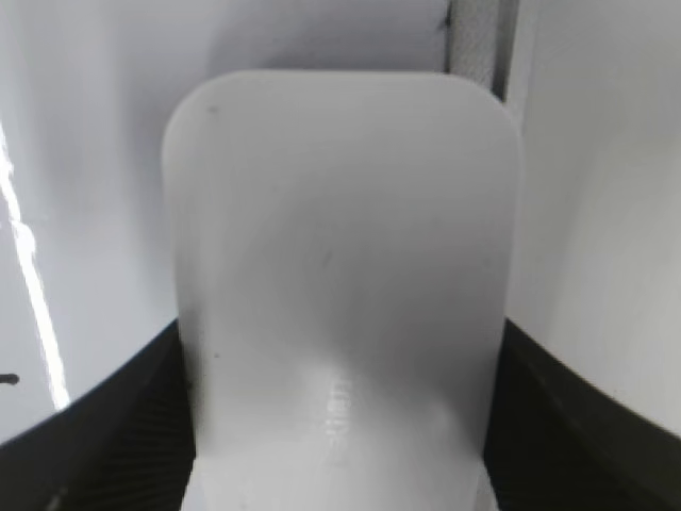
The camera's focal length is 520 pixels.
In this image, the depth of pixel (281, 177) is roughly 0.09 meters.
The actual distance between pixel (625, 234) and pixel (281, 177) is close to 0.11 meters.
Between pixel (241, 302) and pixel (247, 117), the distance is 0.03 meters.
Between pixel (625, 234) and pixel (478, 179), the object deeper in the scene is pixel (625, 234).
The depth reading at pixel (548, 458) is 0.08 meters.
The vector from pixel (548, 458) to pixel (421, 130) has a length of 0.05 meters.
